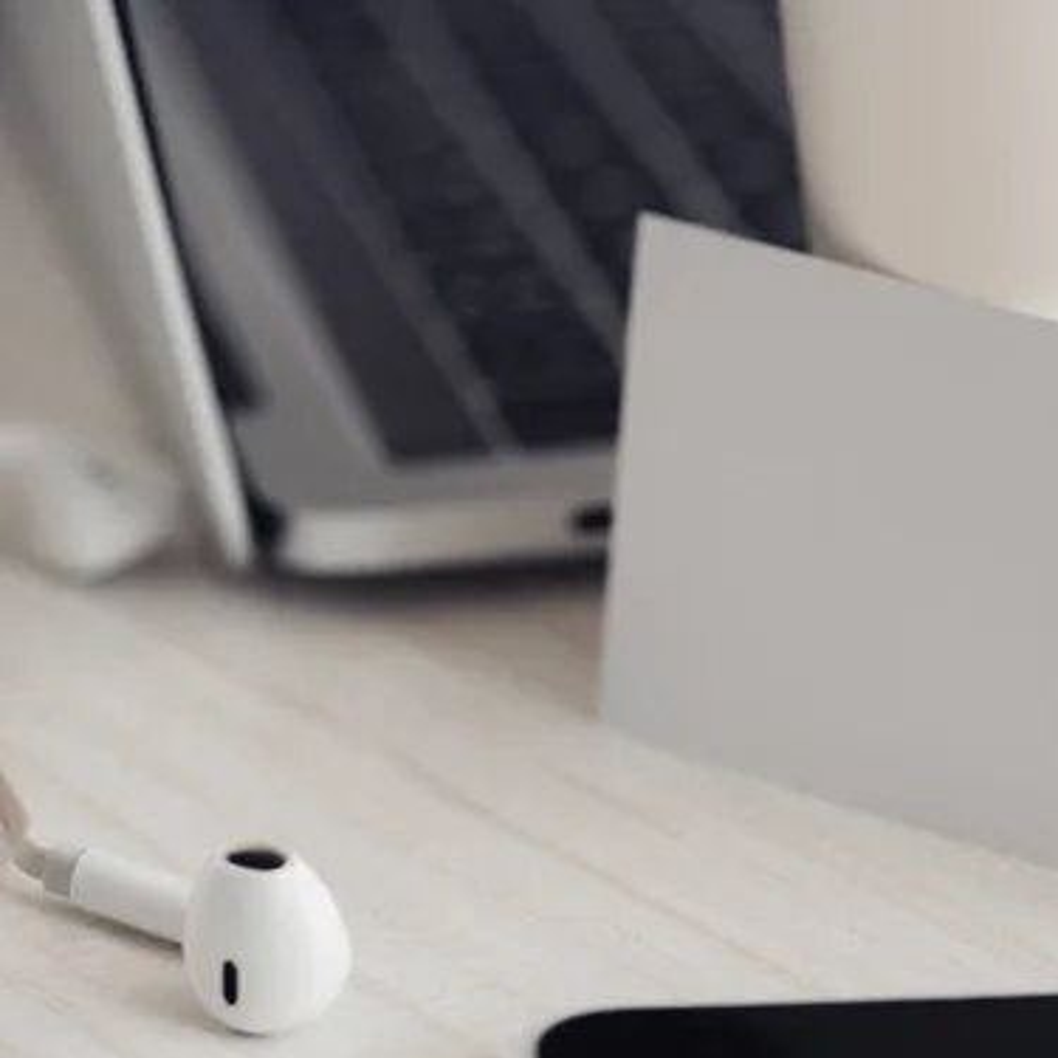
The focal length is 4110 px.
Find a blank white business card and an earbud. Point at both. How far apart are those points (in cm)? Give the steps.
Blank white business card: pixel (1028, 582), depth: about 41.2 cm
Earbud: pixel (227, 929), depth: about 39.2 cm
Gap across the image: about 8.4 cm
Depth gap = 41.2 - 39.2 = 2.0 cm
Straight-line distance = sqrt(gap across the image^2 + depth gap^2) = sqrt(8.4^2 + 2.0^2) = 8.6 cm
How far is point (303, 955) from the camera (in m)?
0.392
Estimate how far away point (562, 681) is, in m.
0.450
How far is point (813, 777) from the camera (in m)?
0.430
